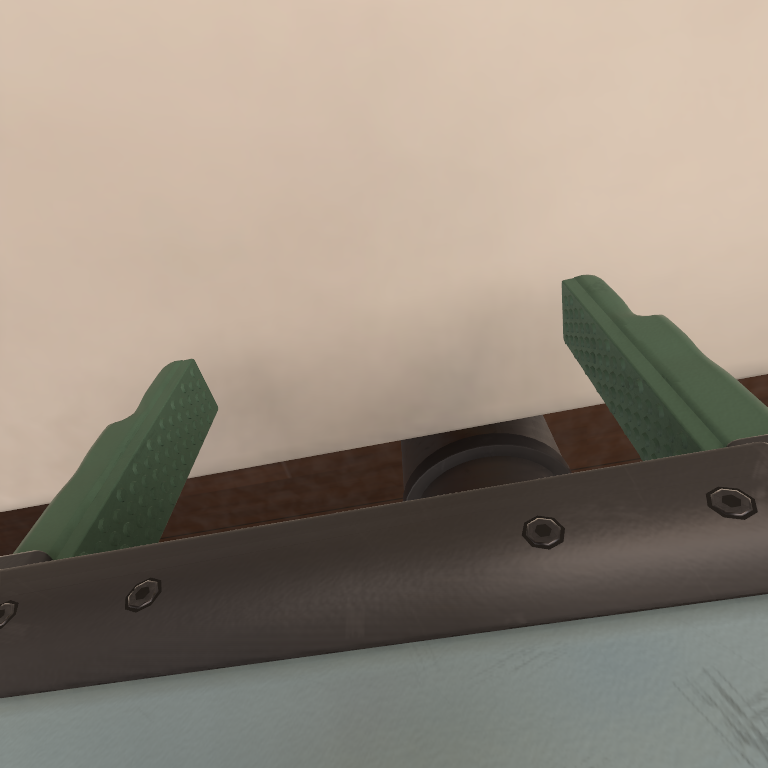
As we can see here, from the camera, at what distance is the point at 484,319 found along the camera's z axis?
0.664ft

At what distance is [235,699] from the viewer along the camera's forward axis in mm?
49

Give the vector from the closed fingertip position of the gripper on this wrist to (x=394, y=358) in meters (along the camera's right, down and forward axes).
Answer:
(0.006, 0.000, 0.060)

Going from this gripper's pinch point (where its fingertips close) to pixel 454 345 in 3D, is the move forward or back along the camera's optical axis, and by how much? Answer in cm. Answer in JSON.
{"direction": "forward", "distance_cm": 5.7}

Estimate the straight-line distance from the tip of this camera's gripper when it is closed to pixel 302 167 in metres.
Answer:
0.07

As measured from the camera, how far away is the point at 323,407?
0.23m

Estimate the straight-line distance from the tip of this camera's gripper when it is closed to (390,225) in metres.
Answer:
0.06

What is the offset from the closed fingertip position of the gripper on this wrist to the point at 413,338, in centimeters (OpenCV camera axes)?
(1.4, -0.8, 5.5)

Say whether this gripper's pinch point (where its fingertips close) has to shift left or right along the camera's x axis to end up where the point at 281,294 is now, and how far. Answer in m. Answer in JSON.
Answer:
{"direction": "left", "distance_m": 0.038}

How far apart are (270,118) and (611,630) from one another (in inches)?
6.66

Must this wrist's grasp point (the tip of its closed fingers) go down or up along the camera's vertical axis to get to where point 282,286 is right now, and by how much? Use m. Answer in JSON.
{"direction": "up", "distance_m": 0.027}

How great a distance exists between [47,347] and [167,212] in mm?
83

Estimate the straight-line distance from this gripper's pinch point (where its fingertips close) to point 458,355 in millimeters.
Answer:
68

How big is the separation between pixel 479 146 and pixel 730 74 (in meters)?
0.08

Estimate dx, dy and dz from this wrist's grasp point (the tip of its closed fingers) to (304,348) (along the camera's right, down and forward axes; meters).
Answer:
(-0.031, -0.004, 0.056)

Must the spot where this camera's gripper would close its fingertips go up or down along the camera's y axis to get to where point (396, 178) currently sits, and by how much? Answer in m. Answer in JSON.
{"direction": "up", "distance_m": 0.060}

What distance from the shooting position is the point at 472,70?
0.15 meters

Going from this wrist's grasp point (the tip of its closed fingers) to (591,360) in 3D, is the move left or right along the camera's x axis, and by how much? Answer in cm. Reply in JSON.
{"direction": "right", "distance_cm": 5.4}

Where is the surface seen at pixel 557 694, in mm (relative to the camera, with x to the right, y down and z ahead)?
(15, 27, 43)

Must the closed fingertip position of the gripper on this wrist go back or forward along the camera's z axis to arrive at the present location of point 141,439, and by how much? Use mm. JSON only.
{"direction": "back", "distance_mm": 32}
